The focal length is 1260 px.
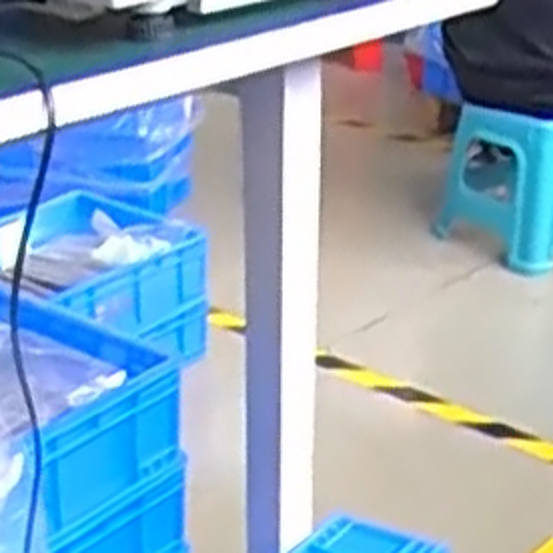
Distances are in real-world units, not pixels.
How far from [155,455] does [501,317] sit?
1.23 metres

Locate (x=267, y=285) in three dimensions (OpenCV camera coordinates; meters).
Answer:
(-0.007, 0.007, 0.952)

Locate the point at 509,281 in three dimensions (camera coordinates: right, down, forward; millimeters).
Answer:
(405, 10, 2198)

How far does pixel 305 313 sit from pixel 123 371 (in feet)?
0.64

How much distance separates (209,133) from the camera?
231.7 cm

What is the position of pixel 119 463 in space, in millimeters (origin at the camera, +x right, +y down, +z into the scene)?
(-134, 159, 1058)

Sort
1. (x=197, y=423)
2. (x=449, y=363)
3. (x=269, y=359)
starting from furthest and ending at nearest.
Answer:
(x=449, y=363)
(x=197, y=423)
(x=269, y=359)

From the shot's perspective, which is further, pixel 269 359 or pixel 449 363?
pixel 449 363

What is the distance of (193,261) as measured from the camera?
6.076 feet

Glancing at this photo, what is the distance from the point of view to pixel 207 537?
1.65 meters

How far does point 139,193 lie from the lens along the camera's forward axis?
2326 millimetres

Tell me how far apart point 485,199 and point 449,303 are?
1.093ft

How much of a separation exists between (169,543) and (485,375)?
46.54 inches

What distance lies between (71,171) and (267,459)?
123.2cm

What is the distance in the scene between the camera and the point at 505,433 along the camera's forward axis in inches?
68.75

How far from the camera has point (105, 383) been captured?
1089mm

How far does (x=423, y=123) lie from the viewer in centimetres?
285.6

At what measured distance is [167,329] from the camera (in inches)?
73.31

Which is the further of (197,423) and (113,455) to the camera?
(197,423)

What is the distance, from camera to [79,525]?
3.403 ft

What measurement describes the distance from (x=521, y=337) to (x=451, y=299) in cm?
15.0

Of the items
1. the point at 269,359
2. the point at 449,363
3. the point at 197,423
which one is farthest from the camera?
the point at 449,363
